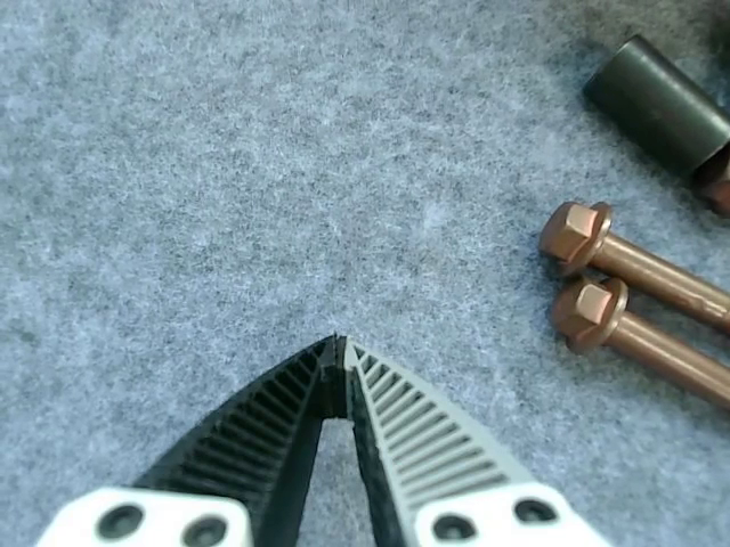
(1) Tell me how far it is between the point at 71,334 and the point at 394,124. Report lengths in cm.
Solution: About 10.4 cm.
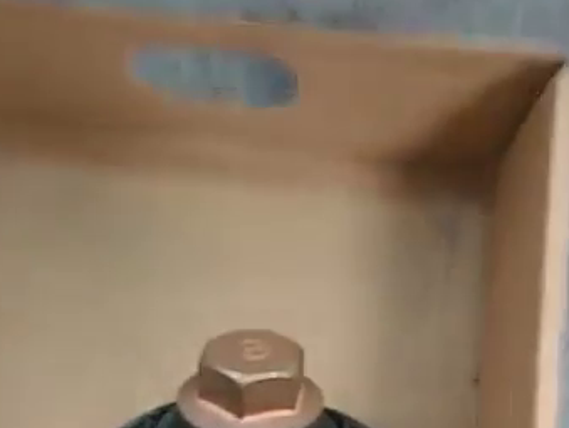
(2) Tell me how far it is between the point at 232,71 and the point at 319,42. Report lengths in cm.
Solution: About 6.8 cm.
